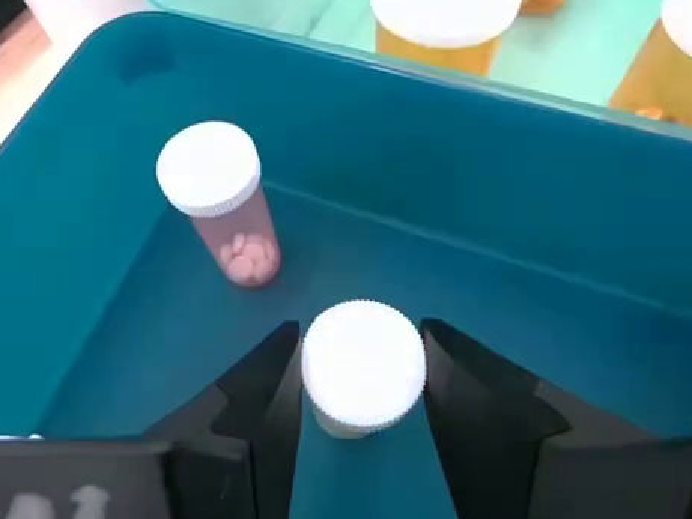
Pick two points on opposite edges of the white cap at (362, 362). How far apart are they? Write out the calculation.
Actual size ≈ 2.8 cm
Opposite edges: (341, 302), (385, 427)
Apparent size = √((385 − 341)² + (427 − 302)²) = 133 px
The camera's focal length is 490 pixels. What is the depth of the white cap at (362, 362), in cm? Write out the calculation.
Distance from the camera = focal length × actual size / apparent size = 490 × 2.8 / 133 = 10.3 cm
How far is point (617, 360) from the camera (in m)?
0.164
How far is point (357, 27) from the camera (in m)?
0.239
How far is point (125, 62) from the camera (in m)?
0.156
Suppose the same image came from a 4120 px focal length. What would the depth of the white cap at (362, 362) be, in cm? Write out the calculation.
Distance from the camera = focal length × actual size / apparent size = 4120 × 2.8 / 133 = 86.7 cm
